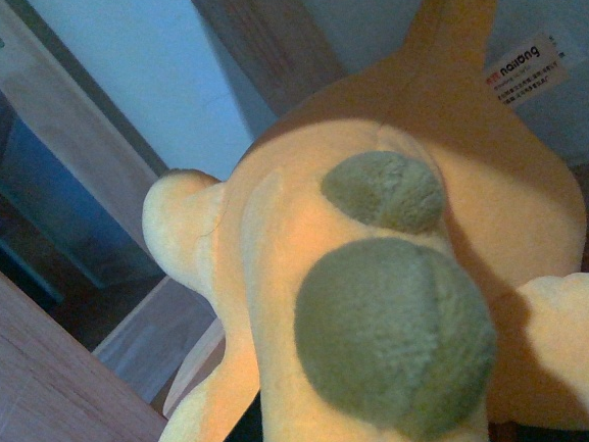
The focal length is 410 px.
Prompt: how far point column 528, row 240 from the orange-yellow plush toy located at column 382, row 277
Response: 8.8 cm

Prompt: Depth of the orange-yellow plush toy located at column 382, row 277 from the viewer?
Response: 5.4 cm

Prompt: Can you tell me which is farther away, point column 578, row 409 or point column 378, row 242?
Response: point column 578, row 409

Prompt: Of the two, point column 546, row 357 and point column 320, row 176, which one is farther back?
Response: point column 546, row 357

